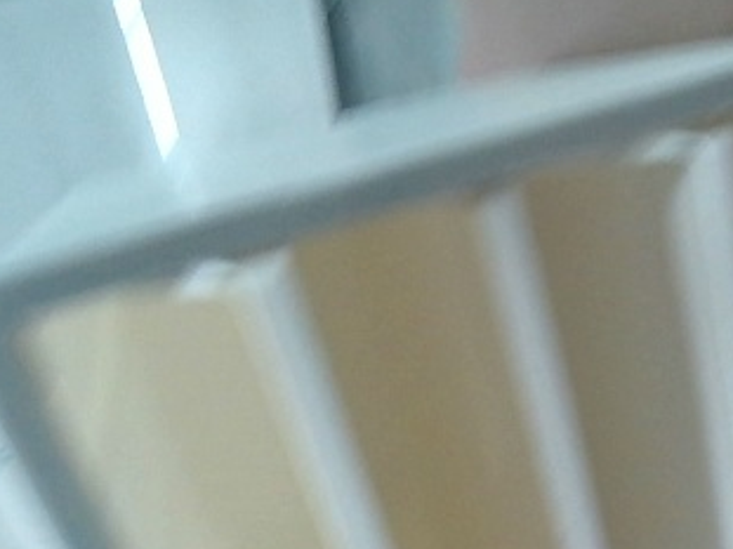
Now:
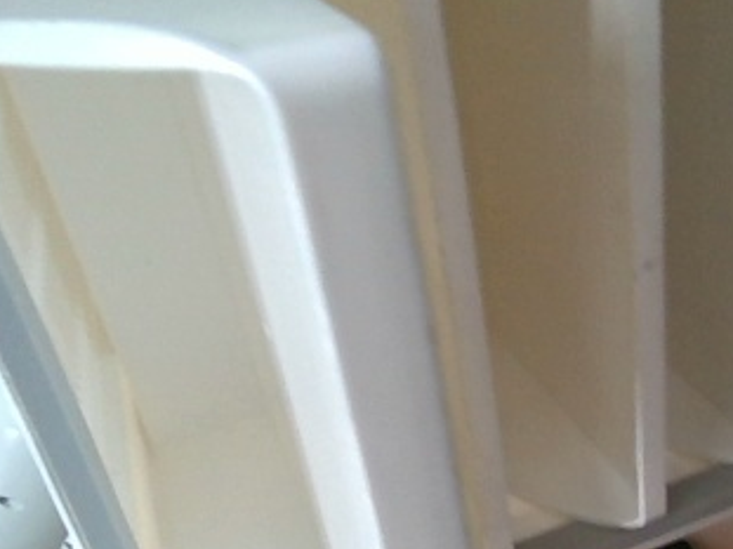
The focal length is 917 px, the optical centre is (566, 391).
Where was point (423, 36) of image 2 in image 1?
[530, 337]
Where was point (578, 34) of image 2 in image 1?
[674, 305]
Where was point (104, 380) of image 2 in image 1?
out of view
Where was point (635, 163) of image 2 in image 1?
out of view
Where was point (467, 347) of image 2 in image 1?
out of view
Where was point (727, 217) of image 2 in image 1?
out of view
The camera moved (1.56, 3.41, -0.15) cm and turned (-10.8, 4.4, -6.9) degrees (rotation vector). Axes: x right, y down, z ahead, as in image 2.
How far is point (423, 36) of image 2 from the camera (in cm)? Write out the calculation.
Match in image 1: (530, 337)
Lens distortion: small
Corrected for the turn = (530, 337) rotated by (10.8, -4.4, 6.9) degrees = (475, 150)
Disparity in y = 150 − 36 = 114 px
Pixels from centre = 150 − 391 = -241 px
Depth = (focal length × move down − pixels from centre × move ahead) / disparity = (917 × 3.41 − (-241) × (-0.15)) / 114 = (3126.97 − 36.15) / 114 = 3090.82 / 114 = 27.1 cm
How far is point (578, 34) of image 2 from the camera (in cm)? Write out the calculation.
Match in image 1: (674, 305)
Lens distortion: small
Corrected for the turn = (674, 305) rotated by (10.8, -4.4, 6.9) degrees = (626, 137)
Disparity in y = 137 − 34 = 103 px
Pixels from centre = 137 − 391 = -254 px
Depth = (focal length × move down − pixels from centre × move ahead) / disparity = (917 × 3.41 − (-254) × (-0.15)) / 103 = (3126.97 − 38.1) / 103 = 3088.87 / 103 = 30.0 cm
